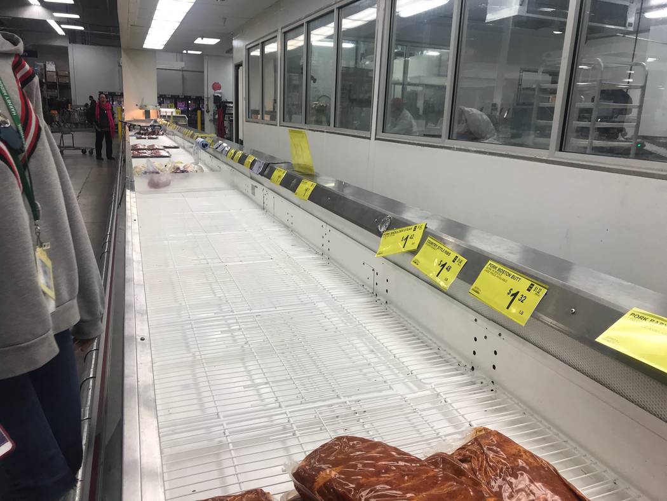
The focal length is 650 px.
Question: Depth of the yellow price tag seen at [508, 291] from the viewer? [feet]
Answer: 4.9 ft

